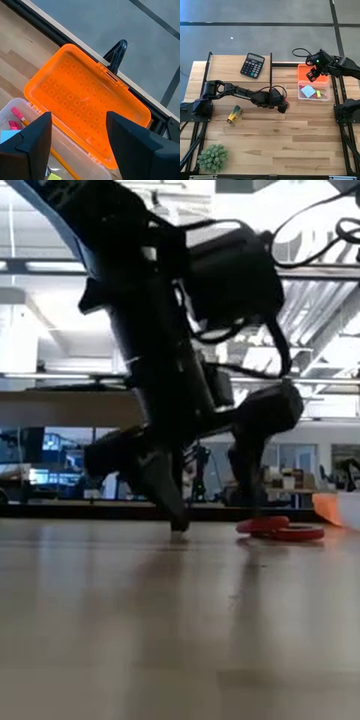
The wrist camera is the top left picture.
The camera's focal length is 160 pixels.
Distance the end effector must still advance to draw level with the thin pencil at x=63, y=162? About 13.3 centimetres along the axis.
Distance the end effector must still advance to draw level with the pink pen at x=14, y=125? About 14.8 centimetres along the axis.
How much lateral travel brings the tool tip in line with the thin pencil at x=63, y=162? 1.7 centimetres to the left.
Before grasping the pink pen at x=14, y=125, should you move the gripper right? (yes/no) no
